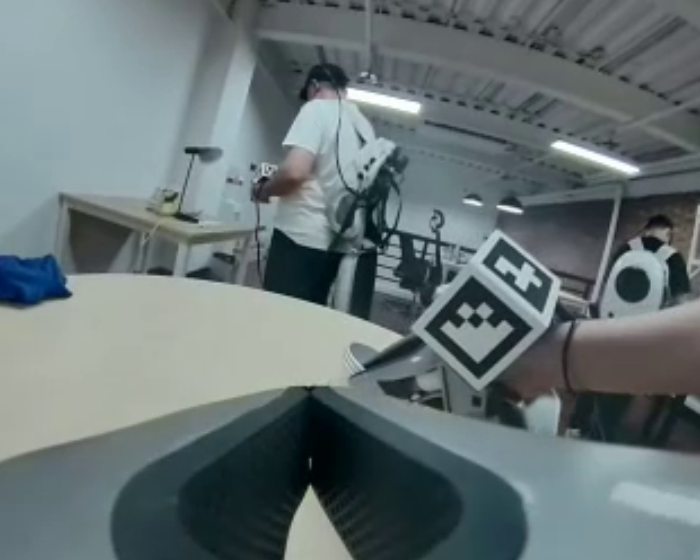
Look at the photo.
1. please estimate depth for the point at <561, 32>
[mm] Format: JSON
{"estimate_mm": 2003}
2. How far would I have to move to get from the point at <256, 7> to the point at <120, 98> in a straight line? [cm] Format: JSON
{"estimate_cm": 160.8}
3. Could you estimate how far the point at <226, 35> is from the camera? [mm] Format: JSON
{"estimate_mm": 2250}
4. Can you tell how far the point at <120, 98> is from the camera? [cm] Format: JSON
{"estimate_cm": 160.1}
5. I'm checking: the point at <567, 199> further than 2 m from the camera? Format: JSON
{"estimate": true}
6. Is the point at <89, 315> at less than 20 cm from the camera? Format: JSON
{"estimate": false}
